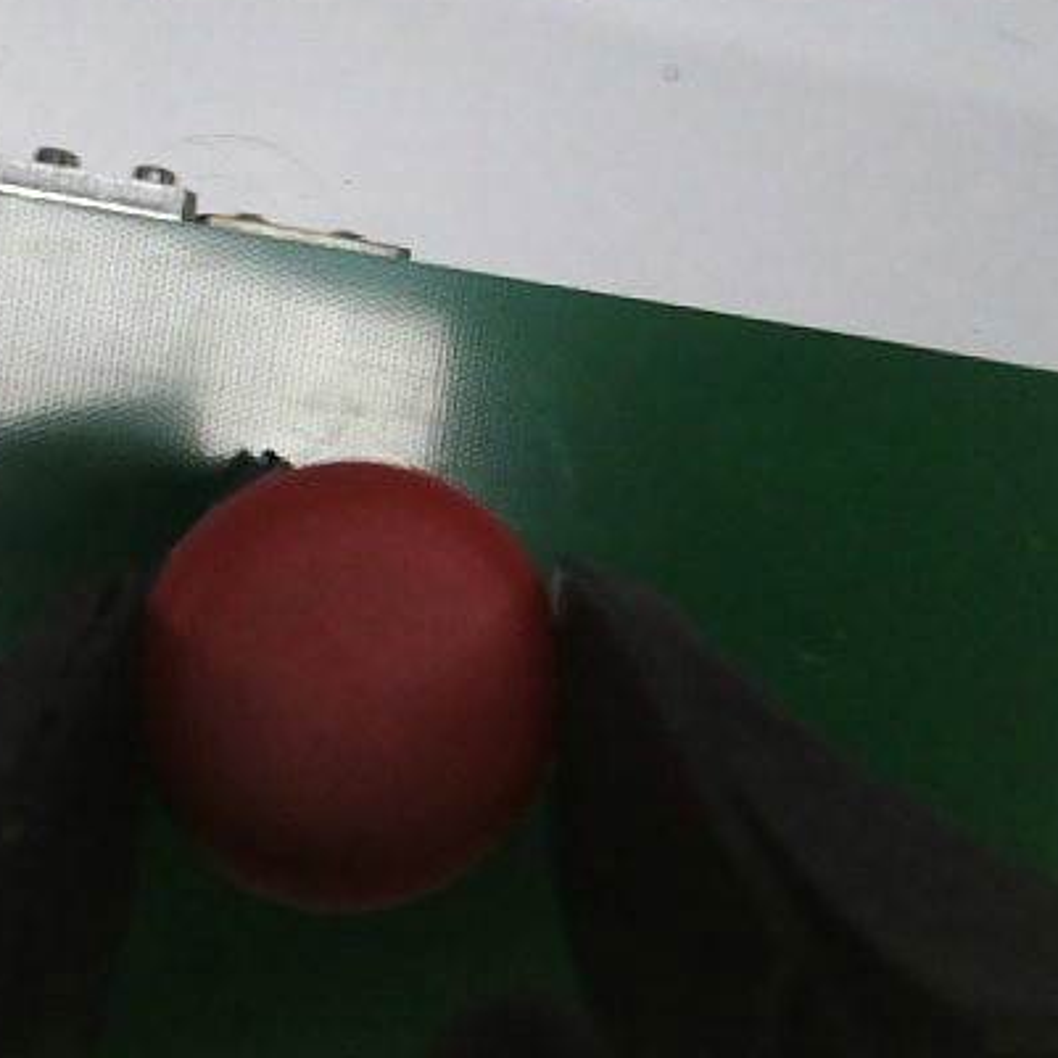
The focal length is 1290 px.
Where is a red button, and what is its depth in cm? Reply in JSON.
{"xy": [354, 655], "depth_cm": 11.1}
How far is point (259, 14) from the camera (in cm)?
26.9
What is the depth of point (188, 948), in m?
0.180
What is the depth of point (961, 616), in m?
0.206
